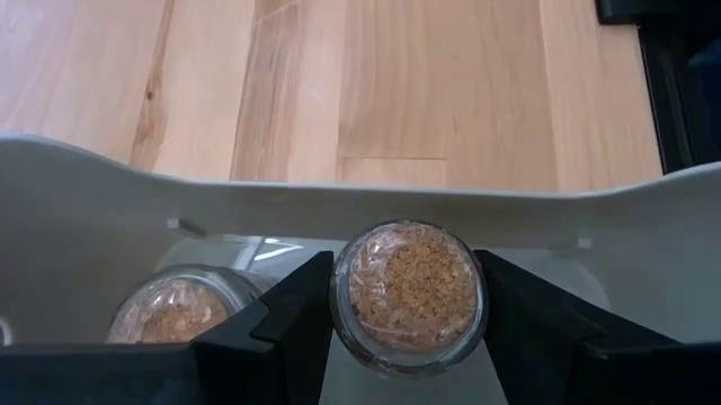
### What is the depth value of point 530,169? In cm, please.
I'd estimate 16.0 cm.

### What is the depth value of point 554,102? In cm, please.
The camera is 16.9 cm from point 554,102.

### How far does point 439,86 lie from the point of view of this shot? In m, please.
0.172 m or so.

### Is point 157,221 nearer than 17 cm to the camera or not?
yes

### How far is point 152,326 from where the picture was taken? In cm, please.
About 8.6 cm.

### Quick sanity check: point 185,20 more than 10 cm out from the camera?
yes

